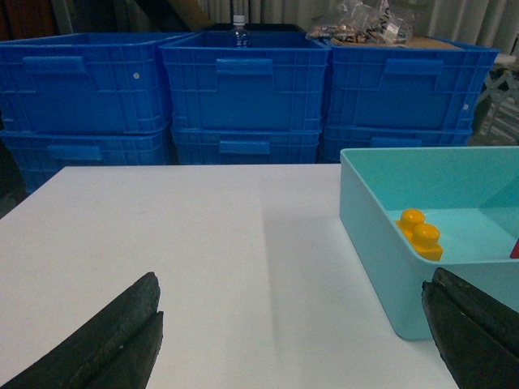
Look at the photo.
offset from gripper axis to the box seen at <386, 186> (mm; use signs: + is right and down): 165, 150
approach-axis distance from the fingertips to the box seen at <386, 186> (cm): 34.0
